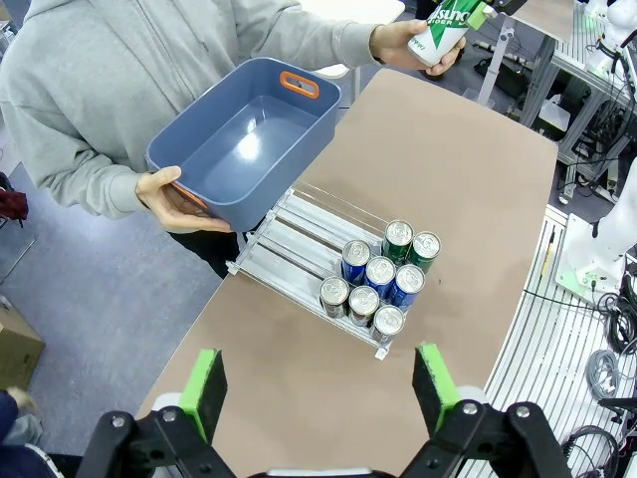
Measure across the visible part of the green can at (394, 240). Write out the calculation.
Actual size ≈ 4.9 cm
Edges: (384, 238), (410, 245)
Size in pixels = sqrt((410 - 384)^2 + (245 - 238)^2) = 27 px
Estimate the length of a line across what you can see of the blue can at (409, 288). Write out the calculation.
Actual size ≈ 4.5 cm
Edges: (395, 281), (418, 293)
Size in pixels = sqrt((418 - 395)^2 + (293 - 281)^2) = 26 px
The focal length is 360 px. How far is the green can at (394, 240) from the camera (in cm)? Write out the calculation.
Distance from the camera = focal length * actual size / size in pixels = 360 * 4.9 / 27 = 65.3 cm
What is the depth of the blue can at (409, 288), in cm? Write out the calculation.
Distance from the camera = focal length * actual size / size in pixels = 360 * 4.5 / 26 = 62.3 cm
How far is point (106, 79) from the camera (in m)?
0.455
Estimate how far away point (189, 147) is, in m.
0.576
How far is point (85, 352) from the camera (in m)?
1.574
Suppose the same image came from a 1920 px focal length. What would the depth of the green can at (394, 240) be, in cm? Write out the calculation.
Distance from the camera = focal length * actual size / size in pixels = 1920 * 4.9 / 27 = 348.4 cm
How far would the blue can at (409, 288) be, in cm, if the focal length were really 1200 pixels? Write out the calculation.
Distance from the camera = focal length * actual size / size in pixels = 1200 * 4.5 / 26 = 207.7 cm
